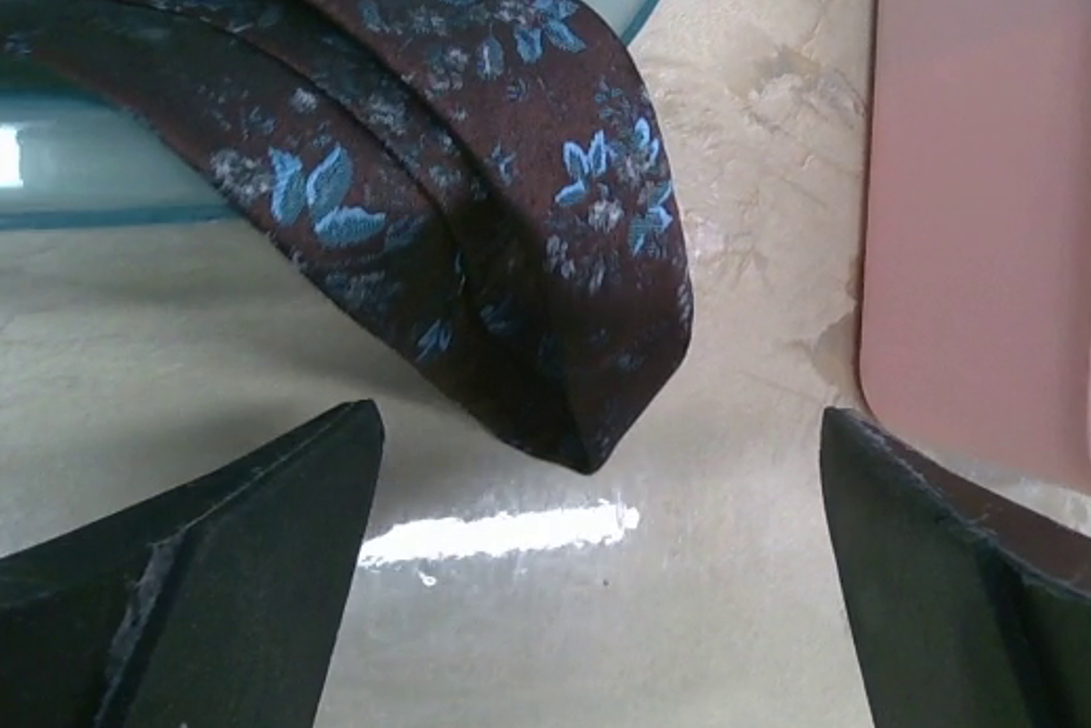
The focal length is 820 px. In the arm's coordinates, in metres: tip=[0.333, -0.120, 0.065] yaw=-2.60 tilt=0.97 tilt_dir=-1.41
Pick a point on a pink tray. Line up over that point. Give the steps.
Pink tray: pixel (1028, 135)
Where the gripper would land: (579, 419)
Error right in the picture ≈ 0.110 m
Error up in the picture ≈ 0.062 m
Picture right, in the arm's axes = (cos(yaw), sin(yaw)) = (cos(-2.60), sin(-2.60)) = (-0.857, -0.516)
Picture up, in the arm's axes = (-sin(yaw), cos(yaw)) = (0.516, -0.857)
Move = error right · picture right + error up · picture up = 0.110 · (-0.857, -0.516) + 0.062 · (0.516, -0.857) = (-0.062, -0.110) m
Target = tip + move = (0.333, -0.120) + (-0.062, -0.110) = (0.271, -0.230) m
Length of the move = √((-0.062)² + (-0.110)²) = 0.126 m
Lined up to begin with (within 0.02 m)? 0.126 ≥ 0.02, so no
